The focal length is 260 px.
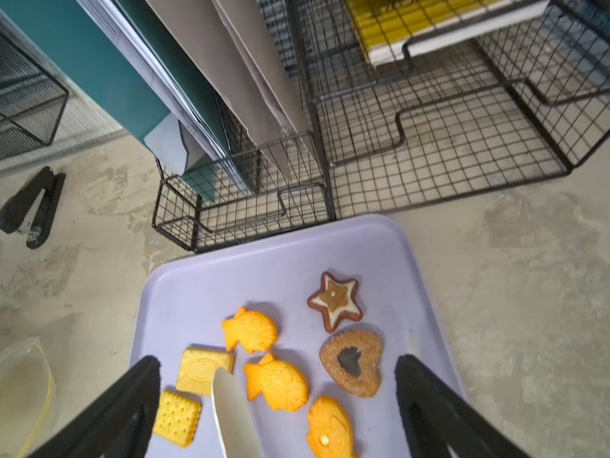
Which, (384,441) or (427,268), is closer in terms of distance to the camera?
(384,441)

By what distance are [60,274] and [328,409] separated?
433 mm

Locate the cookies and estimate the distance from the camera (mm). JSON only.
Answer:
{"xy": [275, 382], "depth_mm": 225}

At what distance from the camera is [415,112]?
34.5 cm

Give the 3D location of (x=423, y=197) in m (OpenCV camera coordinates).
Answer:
(0.126, -0.031, 0.292)

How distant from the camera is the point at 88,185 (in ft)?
1.47

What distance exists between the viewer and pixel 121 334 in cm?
29.6

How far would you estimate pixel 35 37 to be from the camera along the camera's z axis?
0.18 meters

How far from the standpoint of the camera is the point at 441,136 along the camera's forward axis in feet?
1.05

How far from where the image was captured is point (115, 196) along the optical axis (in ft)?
1.36

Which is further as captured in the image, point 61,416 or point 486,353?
point 61,416

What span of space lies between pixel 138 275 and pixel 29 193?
293 millimetres

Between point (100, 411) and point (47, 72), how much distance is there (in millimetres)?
604

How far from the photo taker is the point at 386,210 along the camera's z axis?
0.29 m

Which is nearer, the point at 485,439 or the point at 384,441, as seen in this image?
the point at 485,439

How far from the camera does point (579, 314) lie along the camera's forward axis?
223 mm

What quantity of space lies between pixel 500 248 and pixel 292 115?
229 mm

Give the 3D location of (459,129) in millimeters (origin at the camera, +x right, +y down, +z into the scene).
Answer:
(178, -108, 320)
